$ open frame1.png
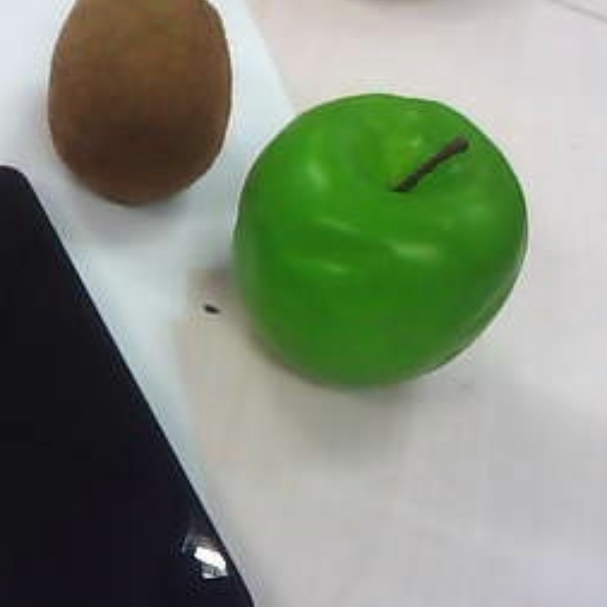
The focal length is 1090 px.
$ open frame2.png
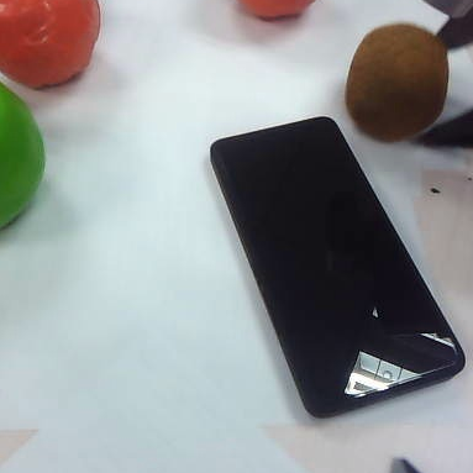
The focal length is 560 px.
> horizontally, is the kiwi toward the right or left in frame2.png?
Right.
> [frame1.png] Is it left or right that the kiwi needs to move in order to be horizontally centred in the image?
Right.
